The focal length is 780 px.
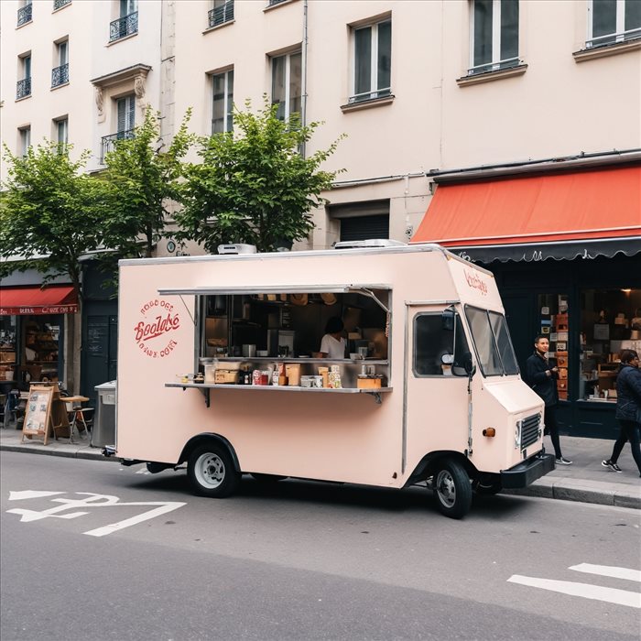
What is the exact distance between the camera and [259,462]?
9188mm

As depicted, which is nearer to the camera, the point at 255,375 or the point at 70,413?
the point at 255,375

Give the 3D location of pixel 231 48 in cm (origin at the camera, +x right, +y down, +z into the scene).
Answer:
(-212, -648, 1848)

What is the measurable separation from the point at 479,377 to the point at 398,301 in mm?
1190

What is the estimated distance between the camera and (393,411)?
8.44 m

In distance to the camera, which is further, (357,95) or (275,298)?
(357,95)

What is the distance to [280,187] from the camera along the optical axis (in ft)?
46.5

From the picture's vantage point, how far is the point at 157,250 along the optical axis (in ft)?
63.9

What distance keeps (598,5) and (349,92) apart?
5.26 m

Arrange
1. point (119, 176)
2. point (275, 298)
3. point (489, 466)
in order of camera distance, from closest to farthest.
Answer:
point (489, 466) → point (275, 298) → point (119, 176)

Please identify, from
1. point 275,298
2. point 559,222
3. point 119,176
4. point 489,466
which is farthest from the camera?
point 119,176

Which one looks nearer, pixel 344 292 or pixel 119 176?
pixel 344 292

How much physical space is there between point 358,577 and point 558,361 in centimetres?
831

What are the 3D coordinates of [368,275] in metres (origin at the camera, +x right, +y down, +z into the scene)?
(0.53, -0.50, 8.63)

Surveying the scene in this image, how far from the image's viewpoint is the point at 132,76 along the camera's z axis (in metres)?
20.6

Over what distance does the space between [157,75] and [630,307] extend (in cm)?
1346

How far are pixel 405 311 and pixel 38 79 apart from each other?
20.2 metres

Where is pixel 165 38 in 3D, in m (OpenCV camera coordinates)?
(-4.00, -7.26, 20.03)

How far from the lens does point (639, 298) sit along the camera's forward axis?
493 inches

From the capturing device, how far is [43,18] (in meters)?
24.4

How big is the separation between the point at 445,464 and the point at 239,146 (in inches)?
308

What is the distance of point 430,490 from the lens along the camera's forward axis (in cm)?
935

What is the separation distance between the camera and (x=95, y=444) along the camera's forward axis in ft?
45.9
